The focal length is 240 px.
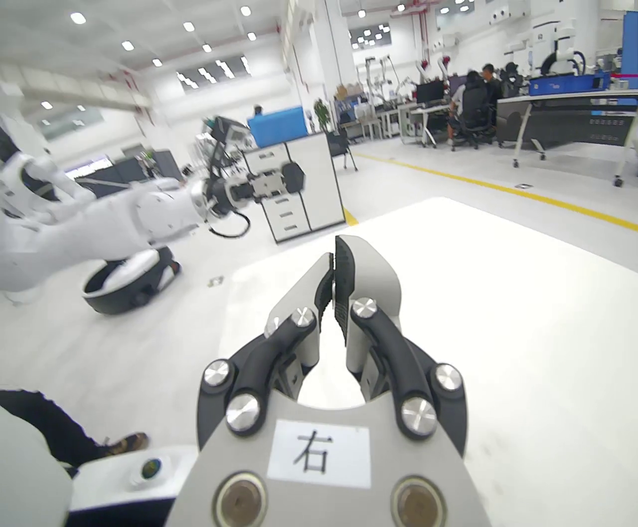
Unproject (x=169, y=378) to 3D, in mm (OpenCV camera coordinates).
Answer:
(-917, 743, 1347)

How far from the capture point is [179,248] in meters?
3.201

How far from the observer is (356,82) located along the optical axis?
5.926 meters

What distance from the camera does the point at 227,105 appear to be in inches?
249.24

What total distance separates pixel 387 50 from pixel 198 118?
5.460m

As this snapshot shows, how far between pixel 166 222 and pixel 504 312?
1.809ft

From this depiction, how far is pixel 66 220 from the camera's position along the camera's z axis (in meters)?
0.381

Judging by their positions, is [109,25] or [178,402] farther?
[109,25]

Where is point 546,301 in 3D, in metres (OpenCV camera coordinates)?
(0.299, 0.067, 0.315)

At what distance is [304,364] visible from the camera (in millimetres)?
99

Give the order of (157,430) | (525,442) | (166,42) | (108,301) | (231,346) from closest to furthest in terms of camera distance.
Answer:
(525,442), (231,346), (157,430), (108,301), (166,42)

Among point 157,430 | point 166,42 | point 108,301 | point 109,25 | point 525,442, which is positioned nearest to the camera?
point 525,442

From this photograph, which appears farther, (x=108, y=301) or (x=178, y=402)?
(x=108, y=301)

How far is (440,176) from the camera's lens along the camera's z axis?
3155mm

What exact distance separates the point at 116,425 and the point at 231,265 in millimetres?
1517

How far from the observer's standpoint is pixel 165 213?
0.412 m

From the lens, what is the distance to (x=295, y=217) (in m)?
2.393

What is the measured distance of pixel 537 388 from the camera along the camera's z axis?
0.232 meters

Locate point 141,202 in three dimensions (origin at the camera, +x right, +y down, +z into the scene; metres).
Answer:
(-0.320, -0.085, 0.400)

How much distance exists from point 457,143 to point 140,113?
8.025m

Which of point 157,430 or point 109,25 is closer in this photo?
point 157,430

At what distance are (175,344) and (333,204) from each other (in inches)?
68.49

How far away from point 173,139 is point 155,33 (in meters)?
2.424
